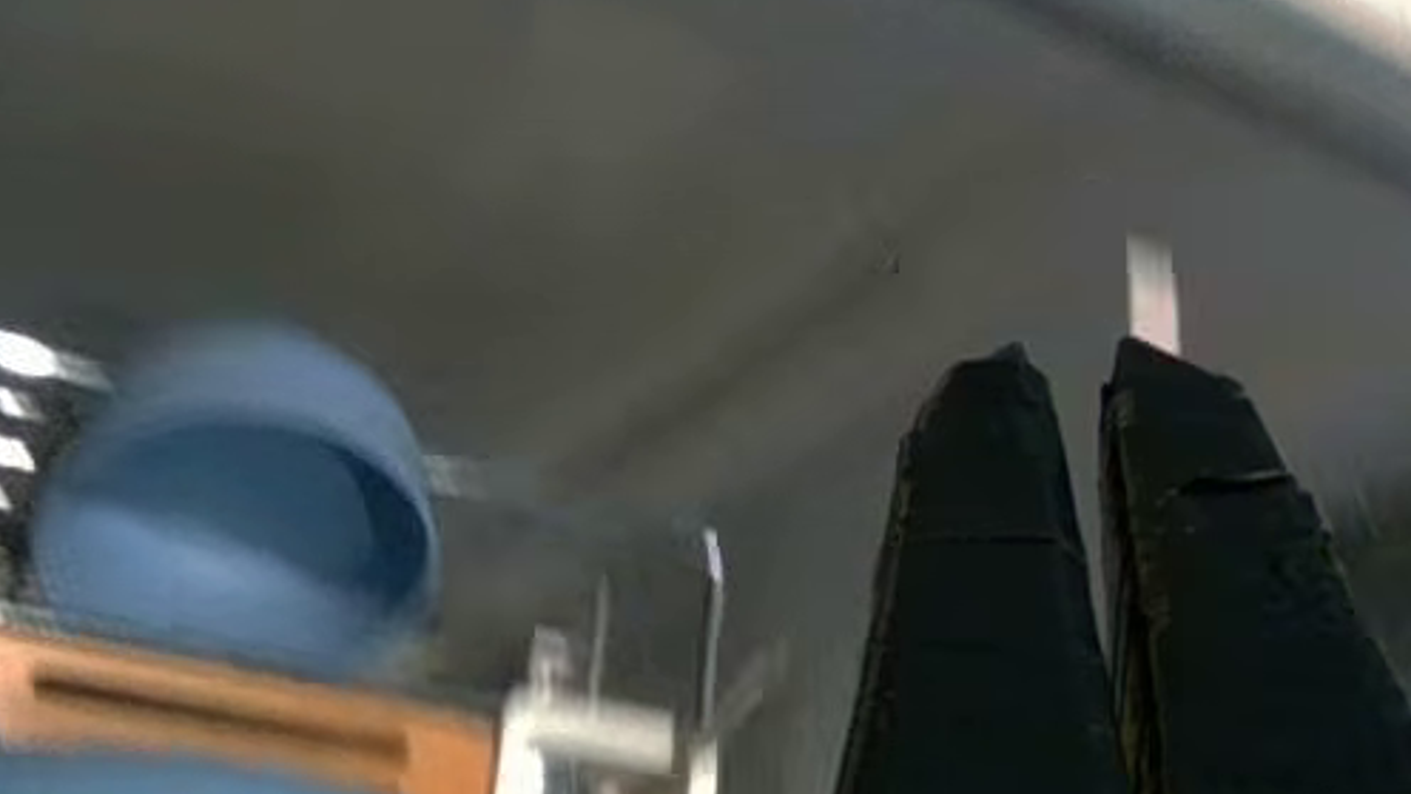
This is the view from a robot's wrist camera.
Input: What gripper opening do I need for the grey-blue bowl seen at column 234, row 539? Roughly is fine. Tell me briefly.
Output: Around 100 millimetres, I'd say.
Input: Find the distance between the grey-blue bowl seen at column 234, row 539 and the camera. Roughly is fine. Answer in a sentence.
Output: The grey-blue bowl seen at column 234, row 539 sits about 547 millimetres away.
